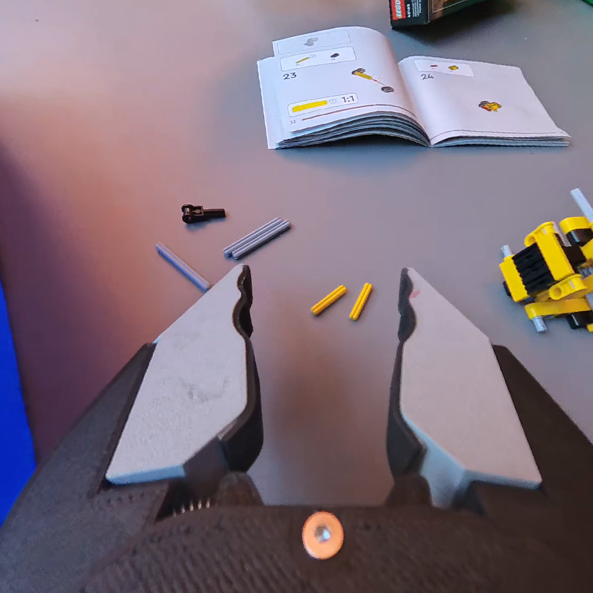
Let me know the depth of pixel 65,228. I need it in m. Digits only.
0.198
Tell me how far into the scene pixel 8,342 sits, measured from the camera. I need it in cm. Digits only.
16.1
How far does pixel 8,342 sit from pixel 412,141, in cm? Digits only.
26.6
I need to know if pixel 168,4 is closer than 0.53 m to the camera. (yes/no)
Yes.
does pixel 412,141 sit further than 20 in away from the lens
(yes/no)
No.
